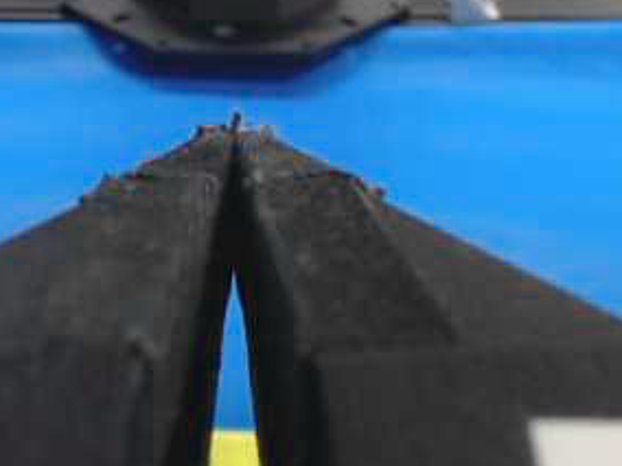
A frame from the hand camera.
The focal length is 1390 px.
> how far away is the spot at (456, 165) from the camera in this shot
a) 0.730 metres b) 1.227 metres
a) 0.730 metres
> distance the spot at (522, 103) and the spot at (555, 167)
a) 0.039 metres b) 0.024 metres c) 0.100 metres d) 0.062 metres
d) 0.062 metres
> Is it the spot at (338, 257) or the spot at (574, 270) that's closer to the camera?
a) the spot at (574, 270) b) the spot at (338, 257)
b) the spot at (338, 257)
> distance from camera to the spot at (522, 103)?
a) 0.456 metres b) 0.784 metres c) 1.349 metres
b) 0.784 metres
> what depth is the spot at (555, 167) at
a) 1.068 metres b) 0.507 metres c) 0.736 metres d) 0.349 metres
c) 0.736 metres
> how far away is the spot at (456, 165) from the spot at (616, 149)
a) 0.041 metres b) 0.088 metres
b) 0.088 metres
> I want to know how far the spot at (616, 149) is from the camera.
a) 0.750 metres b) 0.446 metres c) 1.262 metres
a) 0.750 metres
